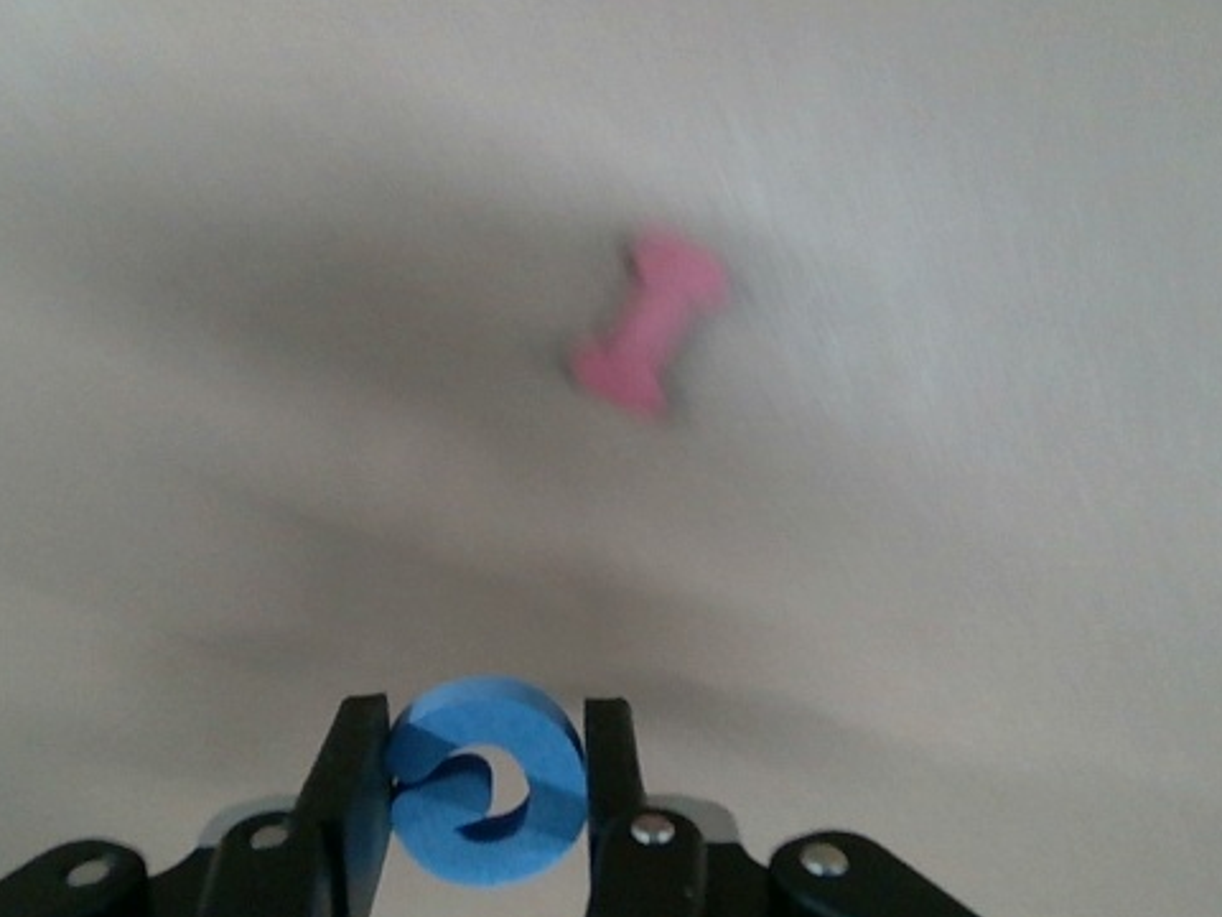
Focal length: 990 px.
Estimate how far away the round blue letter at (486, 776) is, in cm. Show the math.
True size ≈ 3.2 cm
Edges: (478, 677), (496, 885)
Size in the image = sqrt((496 - 478)^2 + (885 - 677)^2) = 209 px
Depth = focal length * true size / size in the image = 990 * 3.2 / 209 = 15.2 cm
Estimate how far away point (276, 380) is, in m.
0.180
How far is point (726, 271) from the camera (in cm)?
17.3
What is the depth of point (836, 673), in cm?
18.3
